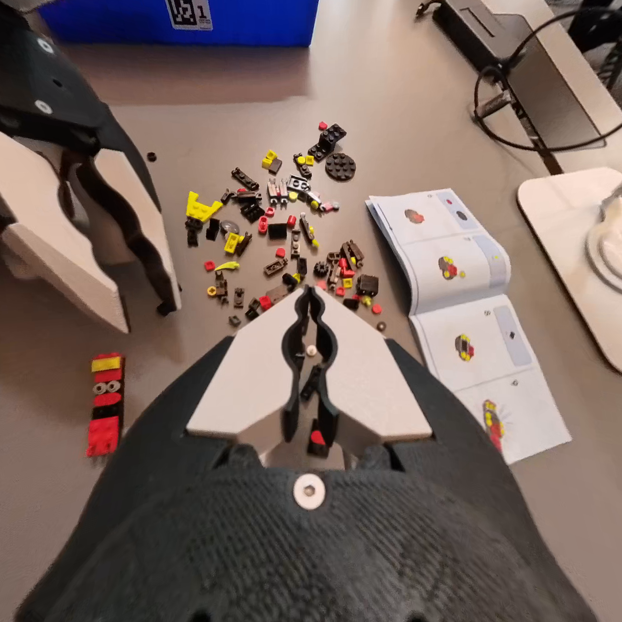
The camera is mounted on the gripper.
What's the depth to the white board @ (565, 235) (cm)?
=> 28.3
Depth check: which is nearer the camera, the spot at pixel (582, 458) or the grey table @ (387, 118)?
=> spot at pixel (582, 458)
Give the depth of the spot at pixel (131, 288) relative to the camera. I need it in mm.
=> 210
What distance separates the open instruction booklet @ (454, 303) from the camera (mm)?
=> 240
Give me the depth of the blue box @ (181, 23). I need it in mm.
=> 271
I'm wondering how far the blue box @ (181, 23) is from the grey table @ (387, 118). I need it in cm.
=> 23.6
